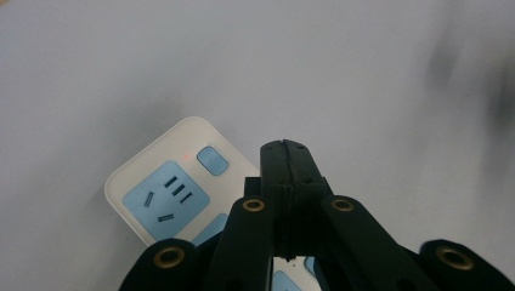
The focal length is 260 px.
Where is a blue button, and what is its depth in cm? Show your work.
Pixel: (213, 160)
Endpoints: (201, 150), (223, 171)
Size in the image = sqrt((223 - 201)^2 + (171 - 150)^2) = 30 px
Actual size ≈ 1.8 cm
Distance = focal length * actual size / size in the image = 260 * 1.8 / 30 = 15.6 cm
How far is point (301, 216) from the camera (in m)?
0.080
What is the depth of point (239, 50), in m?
0.225
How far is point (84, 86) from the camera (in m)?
0.190
